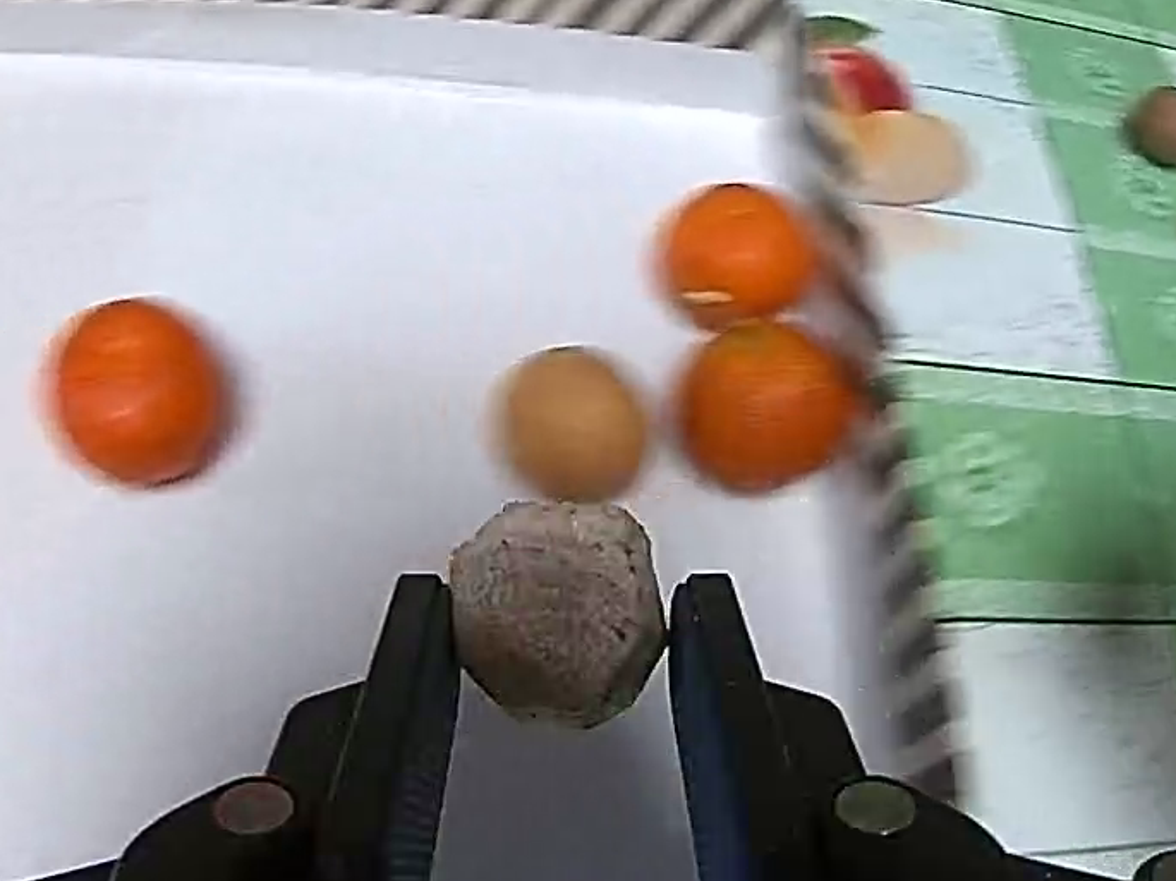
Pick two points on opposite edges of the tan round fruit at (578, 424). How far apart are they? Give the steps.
Physical size ≈ 2.5 cm
Opposite edges: (497, 424), (648, 424)
Size in pixels = 648 − 497 = 151 px
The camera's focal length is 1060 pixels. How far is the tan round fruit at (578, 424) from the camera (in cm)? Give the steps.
Distance from the camera = focal length × physical size ÷ size in pixels = 1060 × 2.5 ÷ 151 = 17.5 cm
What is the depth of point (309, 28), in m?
0.239
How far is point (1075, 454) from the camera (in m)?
0.207
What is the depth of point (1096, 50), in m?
0.296
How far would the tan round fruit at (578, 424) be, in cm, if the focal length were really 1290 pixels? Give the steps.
Distance from the camera = focal length × physical size ÷ size in pixels = 1290 × 2.5 ÷ 151 = 21.4 cm
